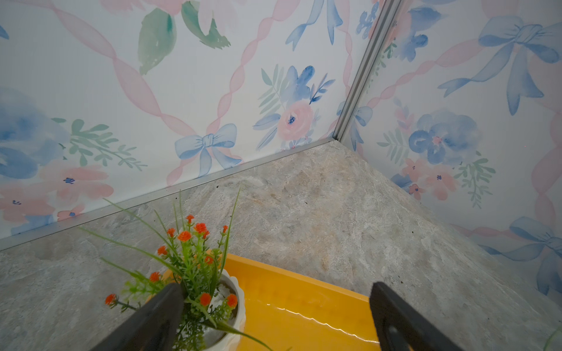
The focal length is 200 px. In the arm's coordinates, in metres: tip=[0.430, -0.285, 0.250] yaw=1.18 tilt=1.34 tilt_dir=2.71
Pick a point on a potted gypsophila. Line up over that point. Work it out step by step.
Potted gypsophila: at (221, 324)
Where the gripper would land: below the picture
Error right in the picture ≈ -0.031 m
Error up in the picture ≈ 0.011 m
Picture right, in the arm's axes = (cos(yaw), sin(yaw)) = (cos(1.18), sin(1.18)) = (0.381, 0.925)
Picture up, in the arm's axes = (-sin(yaw), cos(yaw)) = (-0.925, 0.381)
Move = error right × picture right + error up × picture up = -0.031 × (0.381, 0.925) + 0.011 × (-0.925, 0.381) = (-0.022, -0.024) m
New position = tip + move = (0.430, -0.285) + (-0.022, -0.024) = (0.408, -0.309) m
Length of the move = √((-0.022)² + (-0.024)²) = 0.033 m
Lined up to begin with (within 0.02 m)? 0.033 ≥ 0.02, so no
